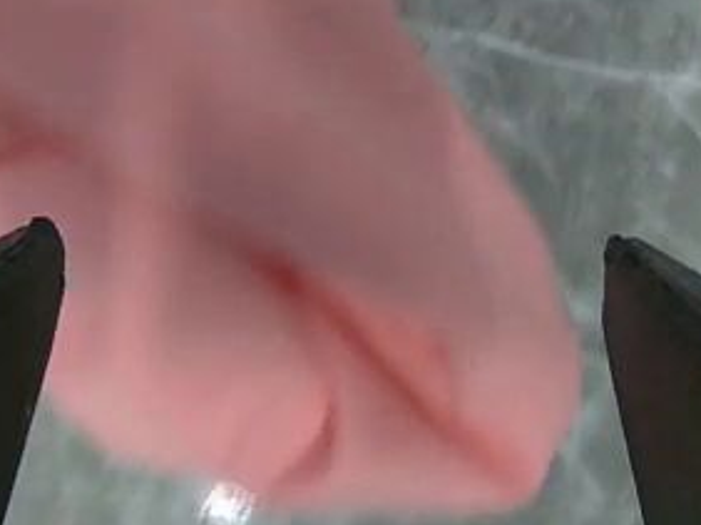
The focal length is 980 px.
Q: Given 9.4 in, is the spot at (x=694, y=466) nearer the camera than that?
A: yes
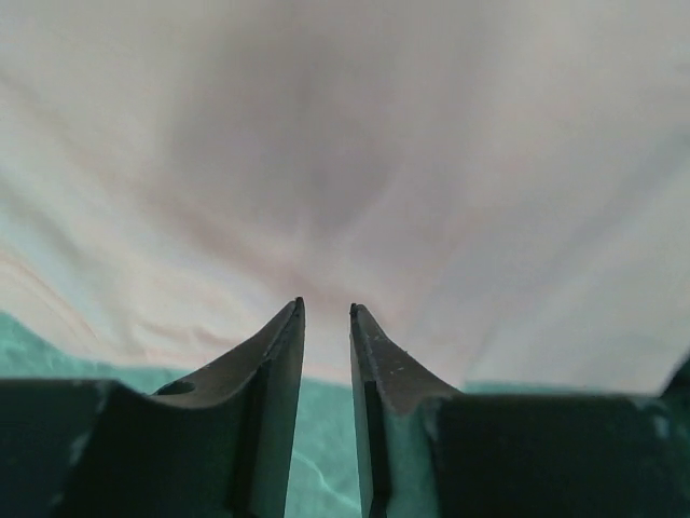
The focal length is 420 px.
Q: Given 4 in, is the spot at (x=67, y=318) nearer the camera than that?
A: no
